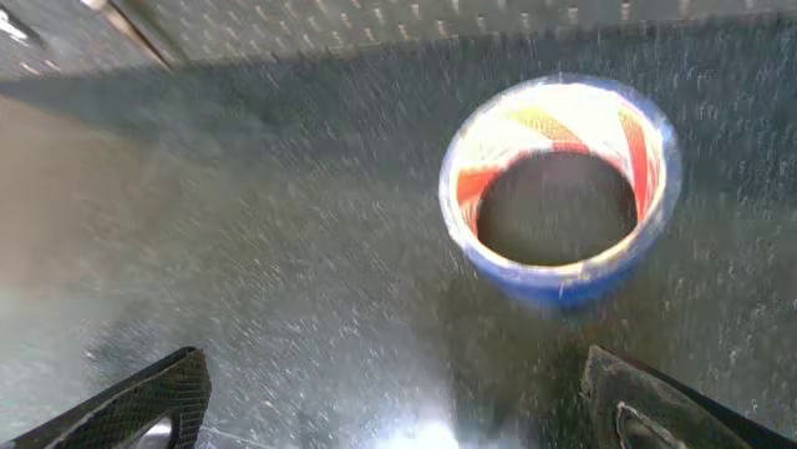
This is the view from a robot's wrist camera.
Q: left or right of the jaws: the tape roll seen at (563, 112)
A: Right for the tape roll seen at (563, 112).
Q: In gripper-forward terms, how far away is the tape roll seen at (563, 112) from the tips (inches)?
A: 4.4in forward.
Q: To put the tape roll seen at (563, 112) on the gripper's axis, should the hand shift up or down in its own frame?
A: You'd move up.
